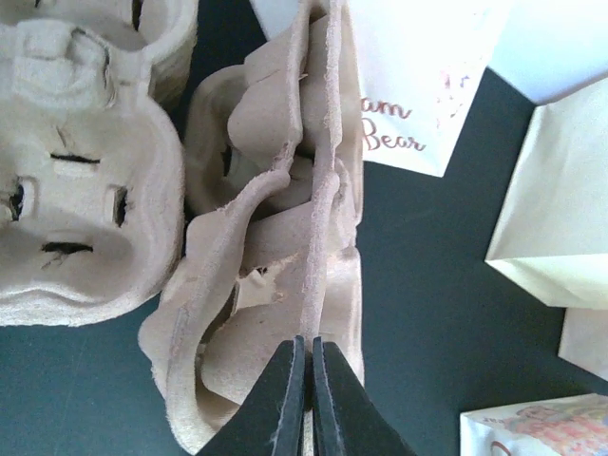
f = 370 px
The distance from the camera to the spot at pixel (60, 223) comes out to 18.4 centimeters.
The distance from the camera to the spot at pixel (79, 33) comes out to 16.1 centimeters.
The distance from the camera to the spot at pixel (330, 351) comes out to 8.2 centimeters.
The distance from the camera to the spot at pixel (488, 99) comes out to 41.9 centimeters.
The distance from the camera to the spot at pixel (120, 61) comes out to 16.4 centimeters.
